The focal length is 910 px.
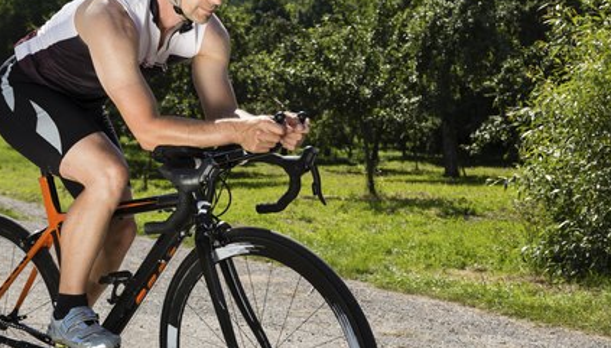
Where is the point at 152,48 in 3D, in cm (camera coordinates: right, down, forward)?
(-62, -51, 372)

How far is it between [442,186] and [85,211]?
31.9 metres

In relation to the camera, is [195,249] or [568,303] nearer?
[195,249]

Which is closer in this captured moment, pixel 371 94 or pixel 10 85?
pixel 10 85

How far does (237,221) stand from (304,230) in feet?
4.84

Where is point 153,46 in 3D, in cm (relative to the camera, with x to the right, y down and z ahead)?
(-61, -51, 371)

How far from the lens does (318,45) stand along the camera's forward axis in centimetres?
3080

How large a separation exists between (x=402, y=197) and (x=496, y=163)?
23081 mm

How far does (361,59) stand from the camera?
97.2 ft

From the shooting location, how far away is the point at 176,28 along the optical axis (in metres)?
3.73

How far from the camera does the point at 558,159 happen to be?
11268 millimetres

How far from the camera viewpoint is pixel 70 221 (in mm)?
3734

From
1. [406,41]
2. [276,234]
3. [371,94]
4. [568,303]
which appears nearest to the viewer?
[276,234]

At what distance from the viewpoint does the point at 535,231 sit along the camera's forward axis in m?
12.1

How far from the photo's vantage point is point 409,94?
34.6 m

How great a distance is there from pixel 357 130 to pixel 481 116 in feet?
63.6

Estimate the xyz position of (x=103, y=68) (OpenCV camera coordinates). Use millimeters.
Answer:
(-769, -400, 3488)

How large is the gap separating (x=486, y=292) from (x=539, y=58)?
2754 cm

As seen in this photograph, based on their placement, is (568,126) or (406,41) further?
(406,41)

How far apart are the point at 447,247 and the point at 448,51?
21918mm

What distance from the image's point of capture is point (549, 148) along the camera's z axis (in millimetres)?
11542

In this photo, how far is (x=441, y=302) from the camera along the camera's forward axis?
878 cm

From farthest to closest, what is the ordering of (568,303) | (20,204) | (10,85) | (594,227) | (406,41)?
(406,41), (20,204), (594,227), (568,303), (10,85)
